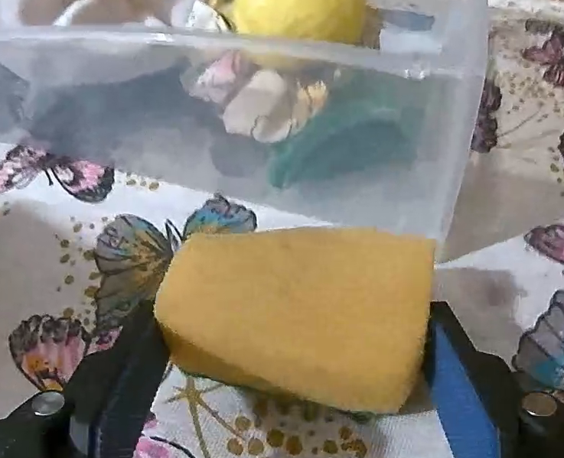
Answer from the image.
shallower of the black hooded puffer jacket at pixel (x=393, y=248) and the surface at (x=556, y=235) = not in view
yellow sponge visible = yes
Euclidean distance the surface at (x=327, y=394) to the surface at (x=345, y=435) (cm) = 2.4
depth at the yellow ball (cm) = 14.5
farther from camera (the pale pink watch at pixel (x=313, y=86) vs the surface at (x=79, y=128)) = no pale pink watch in view
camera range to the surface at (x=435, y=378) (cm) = 10.0
